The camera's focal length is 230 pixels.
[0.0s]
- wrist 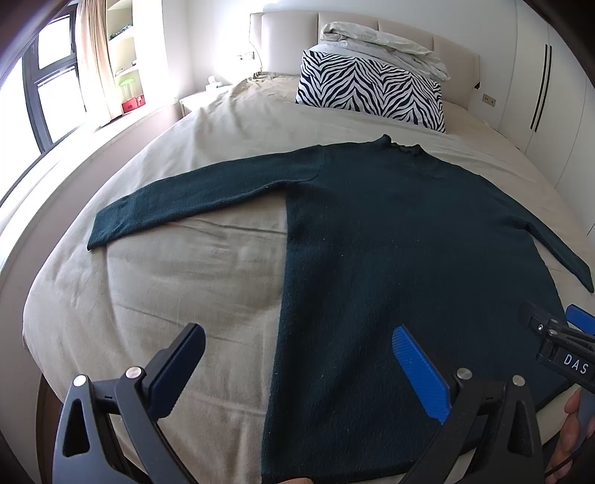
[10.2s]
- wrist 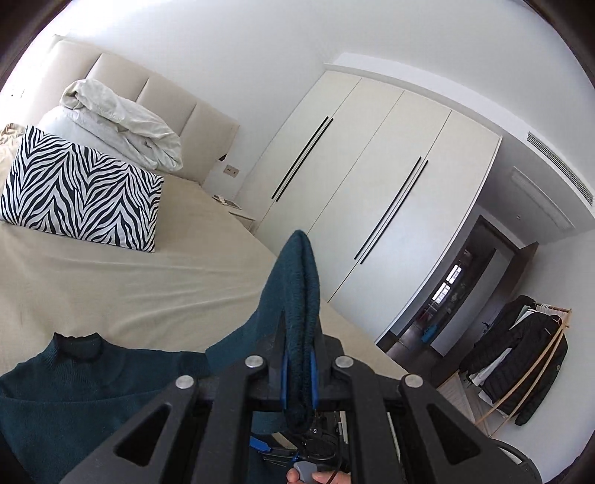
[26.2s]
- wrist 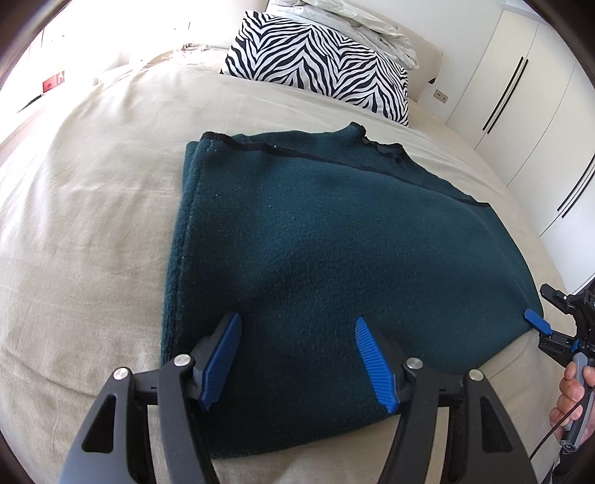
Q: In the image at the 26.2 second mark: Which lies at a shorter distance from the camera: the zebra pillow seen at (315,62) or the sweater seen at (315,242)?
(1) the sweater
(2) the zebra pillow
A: 1
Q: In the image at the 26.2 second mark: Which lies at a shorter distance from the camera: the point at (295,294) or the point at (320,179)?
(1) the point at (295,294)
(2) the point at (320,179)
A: 1
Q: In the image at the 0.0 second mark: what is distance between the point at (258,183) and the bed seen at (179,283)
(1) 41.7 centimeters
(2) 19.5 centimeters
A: 2
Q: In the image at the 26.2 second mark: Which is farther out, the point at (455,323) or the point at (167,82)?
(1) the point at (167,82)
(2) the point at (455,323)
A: 1
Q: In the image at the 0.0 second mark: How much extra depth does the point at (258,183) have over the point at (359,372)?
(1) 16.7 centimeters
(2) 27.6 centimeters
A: 1
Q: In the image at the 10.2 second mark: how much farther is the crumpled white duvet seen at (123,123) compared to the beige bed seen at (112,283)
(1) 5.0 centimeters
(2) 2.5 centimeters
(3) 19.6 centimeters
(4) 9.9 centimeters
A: 4
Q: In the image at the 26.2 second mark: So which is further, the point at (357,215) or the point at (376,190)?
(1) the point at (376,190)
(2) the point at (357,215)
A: 1
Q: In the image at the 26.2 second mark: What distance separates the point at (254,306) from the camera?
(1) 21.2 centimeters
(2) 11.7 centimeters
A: 2
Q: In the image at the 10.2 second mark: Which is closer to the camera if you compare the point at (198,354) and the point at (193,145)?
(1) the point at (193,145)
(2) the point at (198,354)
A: 2
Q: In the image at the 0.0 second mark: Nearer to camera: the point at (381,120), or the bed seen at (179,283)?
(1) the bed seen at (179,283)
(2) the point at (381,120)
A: 1
